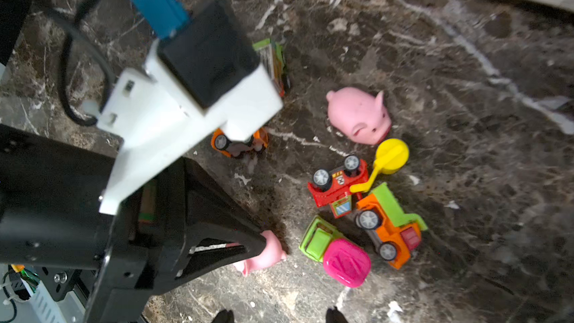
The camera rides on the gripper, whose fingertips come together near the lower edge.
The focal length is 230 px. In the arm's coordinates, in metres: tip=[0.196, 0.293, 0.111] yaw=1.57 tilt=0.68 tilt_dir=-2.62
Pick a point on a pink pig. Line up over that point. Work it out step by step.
Pink pig: pixel (358, 115)
Spot straight below the gripper: (321, 268)
Offset right in the image ≈ 0.033 m
Offset up in the image ≈ 0.106 m
Image right, in the arm's axes = (cos(yaw), sin(yaw)) = (cos(1.57), sin(1.57)) = (0.001, 1.000)
Image up, in the arm's axes = (-sin(yaw), cos(yaw)) = (-1.000, 0.001)
Move = offset right * image right + offset up * image up = 0.033 * (0.001, 1.000) + 0.106 * (-1.000, 0.001) = (-0.106, 0.033) m
Goal = tip + move = (0.196, 0.293) + (-0.106, 0.033) = (0.090, 0.326) m
Distance to move = sqrt((-0.106)^2 + 0.033^2) = 0.111 m
Already lined up (within 0.02 m)? 0.111 >= 0.02, so no
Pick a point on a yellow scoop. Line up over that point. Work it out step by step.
Yellow scoop: pixel (392, 154)
Spot straight below the gripper: (321, 268)
Offset right in the image ≈ 0.053 m
Offset up in the image ≈ 0.078 m
Image right, in the arm's axes = (cos(yaw), sin(yaw)) = (cos(1.57), sin(1.57)) = (0.001, 1.000)
Image up, in the arm's axes = (-sin(yaw), cos(yaw)) = (-1.000, 0.001)
Move = offset right * image right + offset up * image up = 0.053 * (0.001, 1.000) + 0.078 * (-1.000, 0.001) = (-0.078, 0.053) m
Goal = tip + move = (0.196, 0.293) + (-0.078, 0.053) = (0.118, 0.346) m
Distance to move = sqrt((-0.078)^2 + 0.053^2) = 0.094 m
Already lined up (within 0.02 m)? 0.094 >= 0.02, so no
